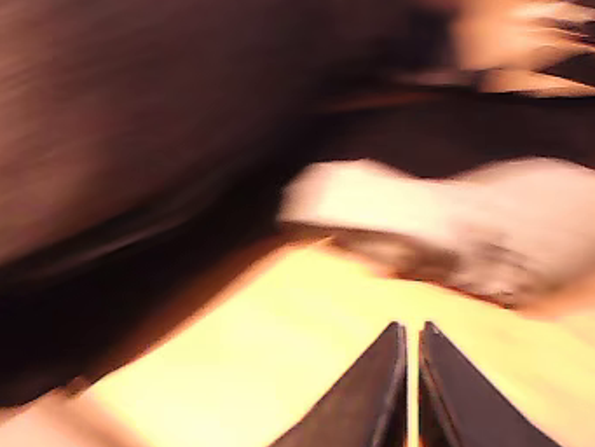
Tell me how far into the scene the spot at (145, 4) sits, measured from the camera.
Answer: 13.8 inches.
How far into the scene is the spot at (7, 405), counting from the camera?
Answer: 15.0 inches.
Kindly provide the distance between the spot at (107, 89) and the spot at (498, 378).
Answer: 9.0 inches.
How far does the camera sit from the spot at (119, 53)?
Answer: 13.6 inches.
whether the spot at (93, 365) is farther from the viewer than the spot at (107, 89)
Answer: Yes.
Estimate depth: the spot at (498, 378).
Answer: 15.3 inches.
